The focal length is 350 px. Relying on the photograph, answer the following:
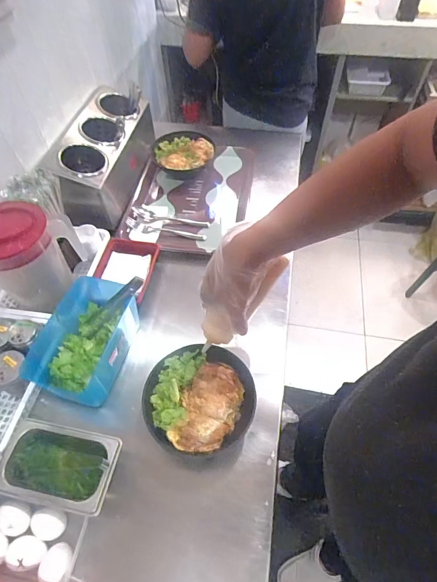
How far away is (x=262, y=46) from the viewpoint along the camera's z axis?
4.053 ft

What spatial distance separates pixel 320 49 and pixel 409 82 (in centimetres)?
40.1

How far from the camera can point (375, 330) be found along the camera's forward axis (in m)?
1.58

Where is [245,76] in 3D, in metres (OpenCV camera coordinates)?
(0.100, -0.812, 1.326)

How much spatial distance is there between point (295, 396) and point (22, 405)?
1.08 m

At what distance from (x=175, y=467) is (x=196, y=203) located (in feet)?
2.11

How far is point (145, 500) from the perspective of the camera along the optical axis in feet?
1.89

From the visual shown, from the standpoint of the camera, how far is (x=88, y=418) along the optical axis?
639 millimetres

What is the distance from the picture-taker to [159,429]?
56.3 cm

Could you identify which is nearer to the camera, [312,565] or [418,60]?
[312,565]

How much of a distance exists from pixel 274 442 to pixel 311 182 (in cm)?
43.4

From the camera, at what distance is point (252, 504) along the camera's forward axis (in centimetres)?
55.2

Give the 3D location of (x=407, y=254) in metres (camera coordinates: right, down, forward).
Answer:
(0.979, -0.190, 1.823)

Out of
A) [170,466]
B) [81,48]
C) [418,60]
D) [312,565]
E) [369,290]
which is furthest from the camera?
[369,290]

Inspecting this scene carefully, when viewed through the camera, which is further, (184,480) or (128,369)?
(128,369)

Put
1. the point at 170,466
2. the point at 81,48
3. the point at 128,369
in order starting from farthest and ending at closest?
the point at 81,48, the point at 128,369, the point at 170,466

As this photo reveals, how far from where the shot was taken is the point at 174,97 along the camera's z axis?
1.71m

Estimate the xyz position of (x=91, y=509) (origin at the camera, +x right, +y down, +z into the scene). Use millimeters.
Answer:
(-181, 311, 499)

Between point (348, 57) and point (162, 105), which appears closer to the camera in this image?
point (348, 57)

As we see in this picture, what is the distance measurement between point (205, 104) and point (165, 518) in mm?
1845

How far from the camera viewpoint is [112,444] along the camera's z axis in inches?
21.33

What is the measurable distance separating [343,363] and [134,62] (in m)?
1.46

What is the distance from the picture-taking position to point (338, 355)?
61.33 inches
